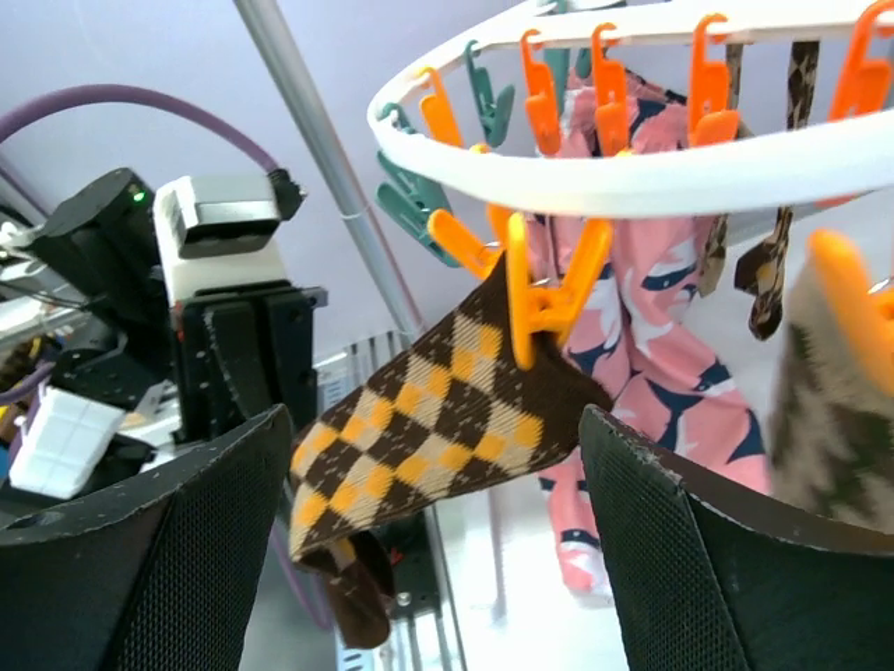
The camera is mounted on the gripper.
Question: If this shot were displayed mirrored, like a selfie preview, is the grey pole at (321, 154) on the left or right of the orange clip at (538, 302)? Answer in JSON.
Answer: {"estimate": "right"}

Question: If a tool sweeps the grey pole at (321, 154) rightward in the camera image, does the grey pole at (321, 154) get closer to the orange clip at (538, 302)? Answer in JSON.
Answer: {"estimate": "yes"}

